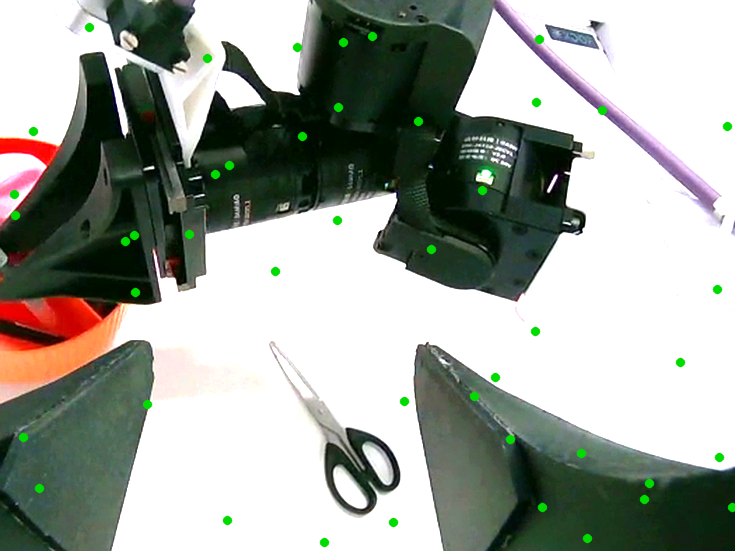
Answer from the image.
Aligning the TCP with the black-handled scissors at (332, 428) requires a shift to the right.
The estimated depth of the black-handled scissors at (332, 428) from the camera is 0.453 metres.
